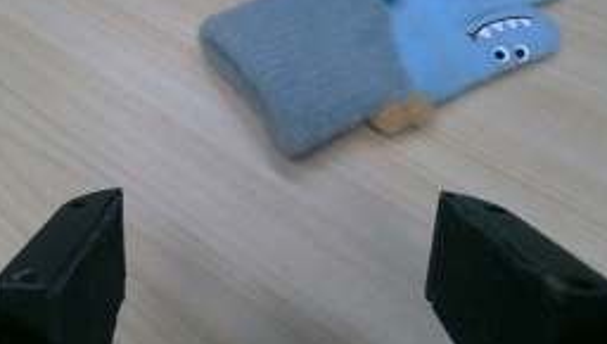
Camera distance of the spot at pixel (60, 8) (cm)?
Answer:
18.1 cm
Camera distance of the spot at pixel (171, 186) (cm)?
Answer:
14.8 cm
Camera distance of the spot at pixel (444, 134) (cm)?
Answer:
16.6 cm
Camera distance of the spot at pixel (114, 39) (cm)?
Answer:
17.5 cm
